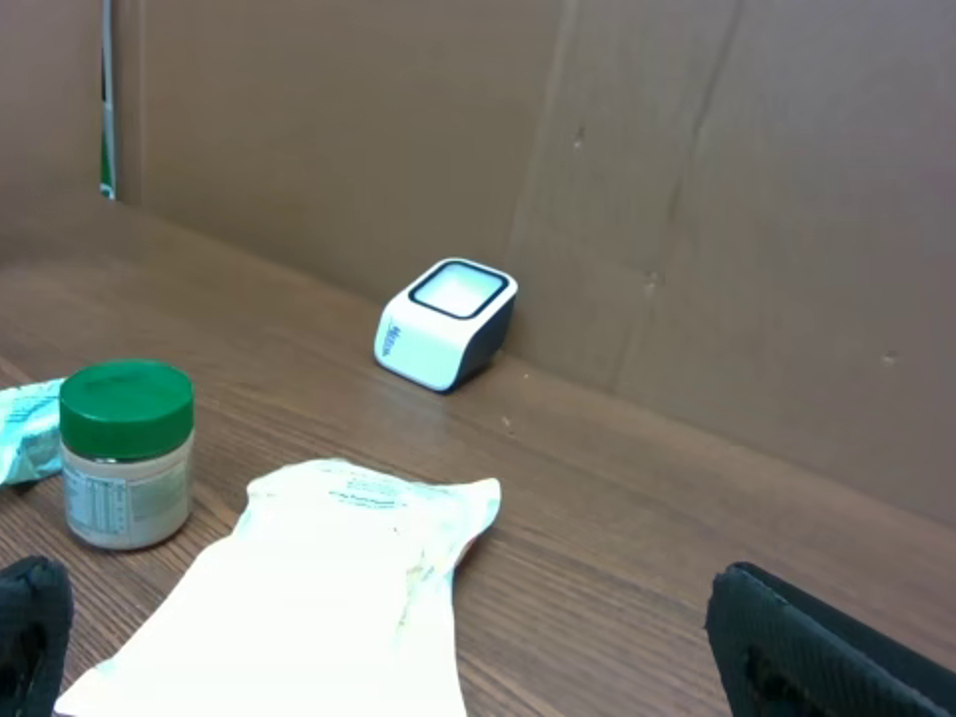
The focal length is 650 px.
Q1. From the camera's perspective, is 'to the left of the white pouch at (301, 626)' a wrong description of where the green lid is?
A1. no

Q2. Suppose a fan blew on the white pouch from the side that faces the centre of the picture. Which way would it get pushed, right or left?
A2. left

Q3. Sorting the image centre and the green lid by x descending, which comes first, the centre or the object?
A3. the centre

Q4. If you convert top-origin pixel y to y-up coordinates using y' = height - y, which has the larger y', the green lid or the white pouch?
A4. the green lid

